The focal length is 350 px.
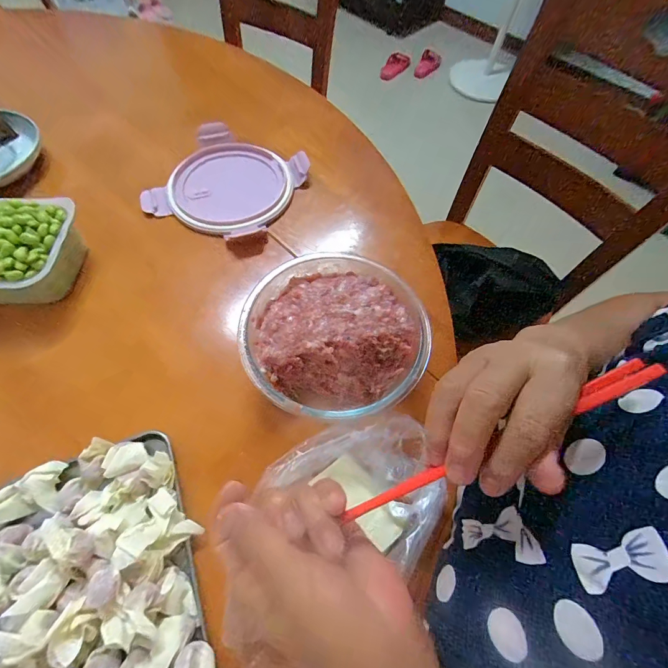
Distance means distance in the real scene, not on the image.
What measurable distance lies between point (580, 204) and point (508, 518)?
2.333 feet

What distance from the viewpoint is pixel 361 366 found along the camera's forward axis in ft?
1.079

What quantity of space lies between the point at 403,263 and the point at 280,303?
0.170 metres

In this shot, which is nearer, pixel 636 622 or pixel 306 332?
pixel 636 622

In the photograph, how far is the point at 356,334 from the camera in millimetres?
319

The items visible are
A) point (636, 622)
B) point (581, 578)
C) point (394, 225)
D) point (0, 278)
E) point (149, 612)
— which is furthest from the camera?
point (394, 225)

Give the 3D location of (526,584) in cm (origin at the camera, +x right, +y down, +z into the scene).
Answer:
(11.0, 14.3, 20.0)

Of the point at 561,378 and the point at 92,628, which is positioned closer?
the point at 561,378

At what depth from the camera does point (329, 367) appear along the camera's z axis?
1.067 ft

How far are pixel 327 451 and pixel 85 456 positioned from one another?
8.10 inches

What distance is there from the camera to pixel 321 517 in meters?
0.204

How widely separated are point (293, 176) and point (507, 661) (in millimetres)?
508

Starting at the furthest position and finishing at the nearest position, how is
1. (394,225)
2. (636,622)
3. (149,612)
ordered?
(394,225) → (149,612) → (636,622)

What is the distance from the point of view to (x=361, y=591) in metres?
0.192

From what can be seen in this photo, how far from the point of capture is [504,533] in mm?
229

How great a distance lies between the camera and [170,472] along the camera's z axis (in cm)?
30.1

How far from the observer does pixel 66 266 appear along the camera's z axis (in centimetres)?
40.1

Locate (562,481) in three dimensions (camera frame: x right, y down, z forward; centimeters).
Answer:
(11.8, 7.6, 18.1)

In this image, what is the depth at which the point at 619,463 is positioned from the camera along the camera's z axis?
0.204 metres

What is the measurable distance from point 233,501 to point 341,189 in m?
0.412

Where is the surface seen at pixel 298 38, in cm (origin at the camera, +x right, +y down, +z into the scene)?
(-8.6, -72.0, 85.7)

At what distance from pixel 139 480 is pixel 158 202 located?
344 millimetres

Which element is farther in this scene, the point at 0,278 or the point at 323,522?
the point at 0,278
